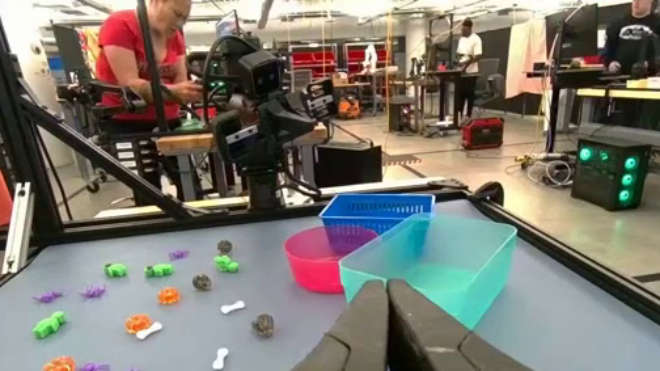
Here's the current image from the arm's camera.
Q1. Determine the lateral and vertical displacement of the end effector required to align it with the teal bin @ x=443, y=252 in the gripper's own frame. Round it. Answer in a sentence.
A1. It's 12 cm right and 15 cm down in the gripper's frame.

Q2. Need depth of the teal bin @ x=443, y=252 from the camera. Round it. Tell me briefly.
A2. 53 cm from the camera.

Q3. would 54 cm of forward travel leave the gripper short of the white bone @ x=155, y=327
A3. no

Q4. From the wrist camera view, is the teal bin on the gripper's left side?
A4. no

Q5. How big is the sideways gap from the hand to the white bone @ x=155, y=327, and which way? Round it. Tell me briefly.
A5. Estimate: 20 cm left.

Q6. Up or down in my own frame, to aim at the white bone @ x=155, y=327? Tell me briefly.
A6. Direction: down.

